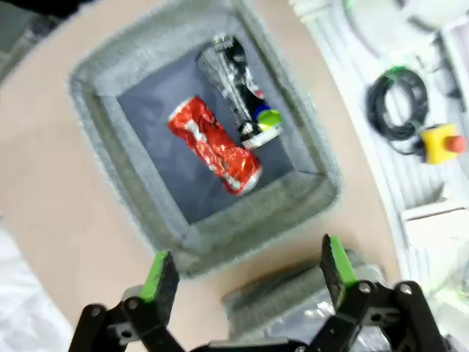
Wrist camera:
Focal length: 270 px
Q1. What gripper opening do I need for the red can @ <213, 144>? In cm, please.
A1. 4.2 centimetres.

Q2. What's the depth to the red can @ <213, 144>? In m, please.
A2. 0.299 metres.

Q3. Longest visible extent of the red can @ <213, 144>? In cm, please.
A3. 12.4 centimetres.

